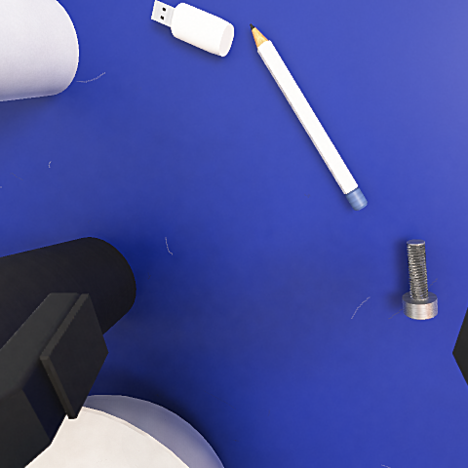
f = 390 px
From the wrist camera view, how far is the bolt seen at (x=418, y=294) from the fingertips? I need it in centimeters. 9.5 centimeters
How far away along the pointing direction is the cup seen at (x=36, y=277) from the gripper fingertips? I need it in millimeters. 70 millimeters
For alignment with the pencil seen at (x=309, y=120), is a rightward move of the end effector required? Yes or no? yes
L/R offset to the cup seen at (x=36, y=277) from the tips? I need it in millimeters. 115 millimeters to the left
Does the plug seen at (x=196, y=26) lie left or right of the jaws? left
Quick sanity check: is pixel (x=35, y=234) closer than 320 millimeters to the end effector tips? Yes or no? yes
